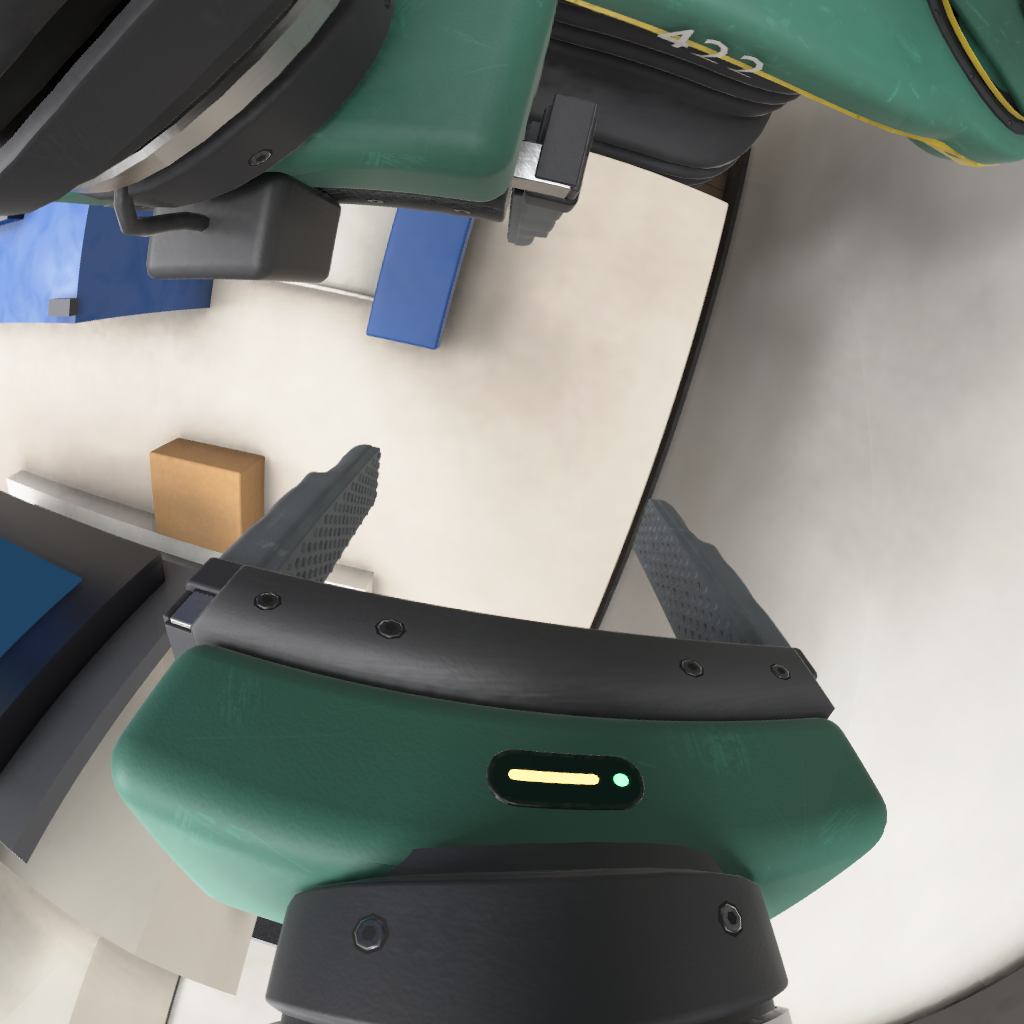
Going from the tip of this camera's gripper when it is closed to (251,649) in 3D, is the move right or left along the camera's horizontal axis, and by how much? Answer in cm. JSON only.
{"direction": "left", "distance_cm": 3.7}

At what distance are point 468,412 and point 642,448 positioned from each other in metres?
0.140

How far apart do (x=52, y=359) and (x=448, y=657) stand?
0.571m

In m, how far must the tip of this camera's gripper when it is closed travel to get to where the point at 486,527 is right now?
0.199

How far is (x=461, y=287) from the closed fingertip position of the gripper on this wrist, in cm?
19.9

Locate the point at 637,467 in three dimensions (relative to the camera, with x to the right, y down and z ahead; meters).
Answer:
(0.102, -0.036, 0.362)

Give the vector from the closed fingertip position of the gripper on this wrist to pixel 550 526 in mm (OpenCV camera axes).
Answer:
(32, 17, 197)

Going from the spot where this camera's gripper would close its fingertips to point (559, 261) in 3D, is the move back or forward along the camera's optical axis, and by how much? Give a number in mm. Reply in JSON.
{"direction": "forward", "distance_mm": 110}

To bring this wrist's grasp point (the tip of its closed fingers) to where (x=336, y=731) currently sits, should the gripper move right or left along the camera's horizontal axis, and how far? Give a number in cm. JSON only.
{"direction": "left", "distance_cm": 2.1}

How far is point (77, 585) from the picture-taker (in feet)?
0.586

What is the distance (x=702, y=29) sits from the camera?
117 millimetres

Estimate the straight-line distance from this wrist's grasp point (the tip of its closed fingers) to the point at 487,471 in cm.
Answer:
17.9

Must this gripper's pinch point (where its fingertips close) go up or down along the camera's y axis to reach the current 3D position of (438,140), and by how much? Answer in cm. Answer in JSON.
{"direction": "up", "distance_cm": 5.0}

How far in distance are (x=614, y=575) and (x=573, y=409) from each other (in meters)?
0.982

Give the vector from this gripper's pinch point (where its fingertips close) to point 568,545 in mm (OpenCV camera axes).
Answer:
(48, 34, 205)

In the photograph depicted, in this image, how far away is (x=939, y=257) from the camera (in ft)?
1.023

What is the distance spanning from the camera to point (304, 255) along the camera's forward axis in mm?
79

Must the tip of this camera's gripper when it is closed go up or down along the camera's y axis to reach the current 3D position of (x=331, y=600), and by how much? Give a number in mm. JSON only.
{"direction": "down", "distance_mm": 20}

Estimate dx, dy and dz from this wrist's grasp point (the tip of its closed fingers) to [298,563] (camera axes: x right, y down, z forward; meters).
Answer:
(-0.051, 0.018, -0.084)

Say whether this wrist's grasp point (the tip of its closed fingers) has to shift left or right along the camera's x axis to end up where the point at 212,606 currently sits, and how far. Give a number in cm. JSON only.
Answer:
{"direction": "left", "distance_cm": 4.7}
